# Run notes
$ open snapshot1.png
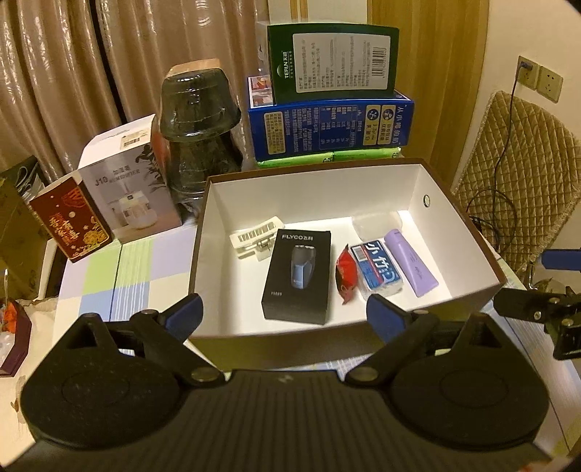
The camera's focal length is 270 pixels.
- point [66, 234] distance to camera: 37.1 centimeters
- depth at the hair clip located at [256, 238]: 40.4 centimeters
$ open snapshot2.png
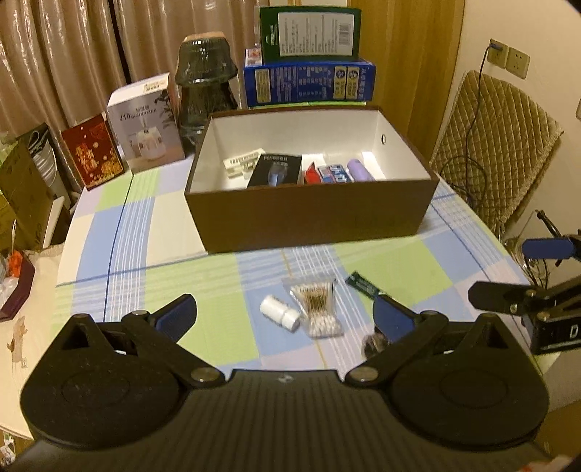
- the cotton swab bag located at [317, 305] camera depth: 30.4 centimeters
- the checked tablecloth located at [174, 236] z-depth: 42.1 centimeters
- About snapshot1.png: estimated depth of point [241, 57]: 110.2 centimeters
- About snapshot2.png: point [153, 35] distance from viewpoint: 101.4 centimeters
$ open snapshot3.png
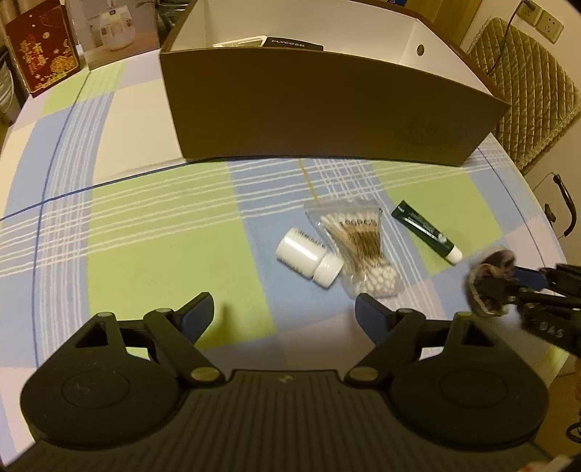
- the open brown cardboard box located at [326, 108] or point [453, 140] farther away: point [453, 140]
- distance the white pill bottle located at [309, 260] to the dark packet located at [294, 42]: 28.7 centimeters
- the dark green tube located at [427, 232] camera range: 22.7 centimeters
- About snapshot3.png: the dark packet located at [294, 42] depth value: 29.3 centimeters
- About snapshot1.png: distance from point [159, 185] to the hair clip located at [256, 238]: 18.0 centimeters
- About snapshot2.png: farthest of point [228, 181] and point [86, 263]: point [228, 181]
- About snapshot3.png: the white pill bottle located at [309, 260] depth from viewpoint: 18.9 centimeters
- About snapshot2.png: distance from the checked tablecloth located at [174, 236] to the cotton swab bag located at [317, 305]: 25.9 centimeters
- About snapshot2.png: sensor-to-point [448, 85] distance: 80.5 centimeters
